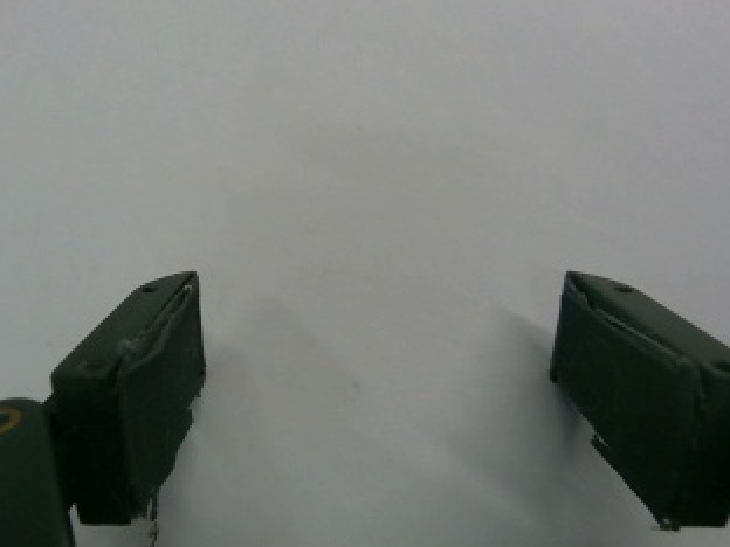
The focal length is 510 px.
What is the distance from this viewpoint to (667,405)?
0.219 ft

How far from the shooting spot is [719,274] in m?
0.123

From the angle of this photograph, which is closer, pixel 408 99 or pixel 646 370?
pixel 646 370

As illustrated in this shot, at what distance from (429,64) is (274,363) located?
0.330 feet

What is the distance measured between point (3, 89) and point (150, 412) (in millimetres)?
130

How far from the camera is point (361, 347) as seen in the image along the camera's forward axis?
0.358 feet

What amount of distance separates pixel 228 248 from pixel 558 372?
3.00 inches

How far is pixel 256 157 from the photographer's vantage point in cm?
13.3

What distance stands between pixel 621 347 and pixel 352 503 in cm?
5.4

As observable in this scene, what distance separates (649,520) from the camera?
0.317 feet

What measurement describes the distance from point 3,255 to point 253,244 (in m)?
0.060

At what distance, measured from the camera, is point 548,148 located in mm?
138

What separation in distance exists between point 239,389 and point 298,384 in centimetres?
1.2

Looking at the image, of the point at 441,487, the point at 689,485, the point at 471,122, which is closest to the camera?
the point at 689,485

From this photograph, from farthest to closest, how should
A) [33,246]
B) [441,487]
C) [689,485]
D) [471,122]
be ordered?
[471,122] > [33,246] > [441,487] > [689,485]

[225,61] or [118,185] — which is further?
[225,61]

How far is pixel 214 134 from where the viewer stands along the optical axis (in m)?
0.136

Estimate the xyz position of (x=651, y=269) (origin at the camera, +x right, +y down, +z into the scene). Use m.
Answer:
(0.067, -0.001, 0.122)

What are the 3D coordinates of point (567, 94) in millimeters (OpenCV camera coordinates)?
(58, -52, 150)

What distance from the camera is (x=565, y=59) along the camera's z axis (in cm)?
15.6

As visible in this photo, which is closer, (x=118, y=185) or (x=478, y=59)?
(x=118, y=185)

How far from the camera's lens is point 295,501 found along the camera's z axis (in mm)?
94

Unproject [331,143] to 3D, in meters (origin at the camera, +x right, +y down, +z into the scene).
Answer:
(-0.009, -0.035, 0.136)
